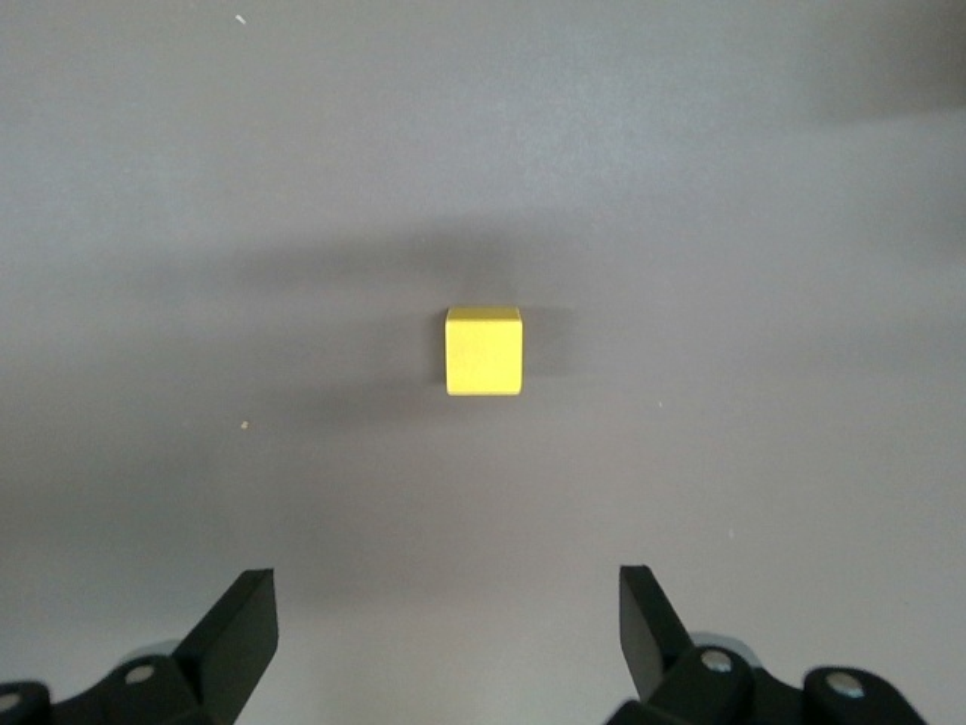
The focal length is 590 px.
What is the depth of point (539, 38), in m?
0.363
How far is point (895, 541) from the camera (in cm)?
46.4
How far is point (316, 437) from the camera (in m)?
0.445
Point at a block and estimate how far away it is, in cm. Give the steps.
Location: (483, 352)
Edge pixels: (444, 351), (522, 351)
Span in pixels = 522 - 444 = 78 px
Physical span ≈ 5.1 cm
Depth = focal length × physical span / span in pixels = 590 × 5.1 / 78 = 38.6 cm
